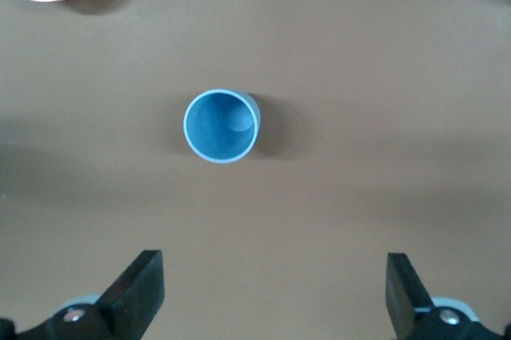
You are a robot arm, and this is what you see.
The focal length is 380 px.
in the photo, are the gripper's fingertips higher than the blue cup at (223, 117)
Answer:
No.
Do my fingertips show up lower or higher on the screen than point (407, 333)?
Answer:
In the picture, the fingertips appear higher than point (407, 333).
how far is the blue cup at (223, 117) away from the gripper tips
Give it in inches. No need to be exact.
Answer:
Looks like 14 inches.
